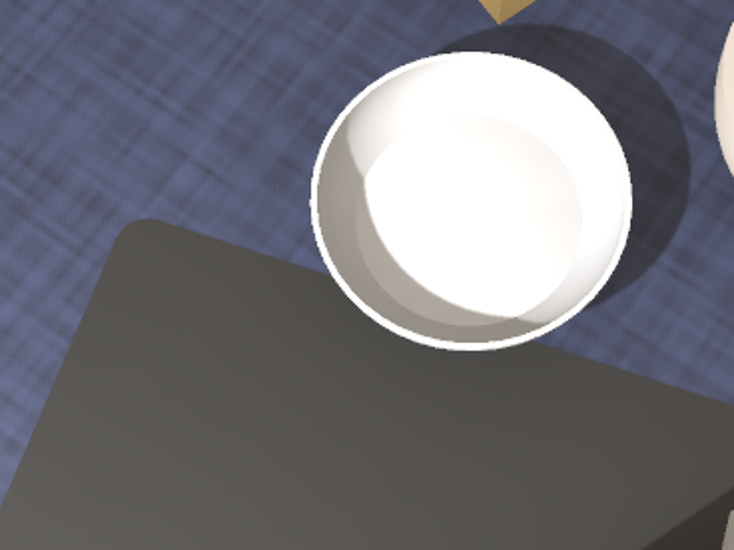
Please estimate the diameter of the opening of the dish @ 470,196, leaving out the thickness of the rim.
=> about 10.2 centimeters
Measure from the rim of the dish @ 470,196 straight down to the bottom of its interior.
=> about 1.9 centimeters
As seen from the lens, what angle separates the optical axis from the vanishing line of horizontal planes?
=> about 70 degrees
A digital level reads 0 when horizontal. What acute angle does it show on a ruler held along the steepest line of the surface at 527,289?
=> about 0 degrees
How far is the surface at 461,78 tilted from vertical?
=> about 31 degrees
